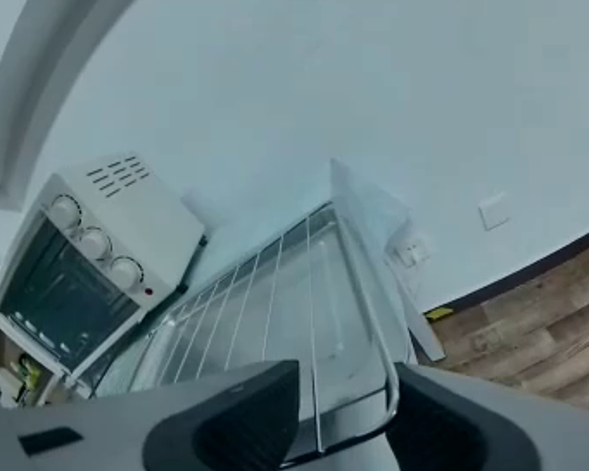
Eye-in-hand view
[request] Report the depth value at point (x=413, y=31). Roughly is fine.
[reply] 40 cm
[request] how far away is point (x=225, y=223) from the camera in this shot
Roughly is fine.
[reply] 68 cm
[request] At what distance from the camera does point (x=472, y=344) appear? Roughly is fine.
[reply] 65 cm
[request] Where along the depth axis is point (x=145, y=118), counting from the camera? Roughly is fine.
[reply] 59 cm
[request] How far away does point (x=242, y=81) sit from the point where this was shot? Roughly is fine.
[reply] 52 cm
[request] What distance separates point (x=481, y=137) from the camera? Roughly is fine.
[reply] 47 cm
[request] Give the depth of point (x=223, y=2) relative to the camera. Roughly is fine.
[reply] 43 cm
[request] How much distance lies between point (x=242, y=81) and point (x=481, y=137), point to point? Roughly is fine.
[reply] 54 cm
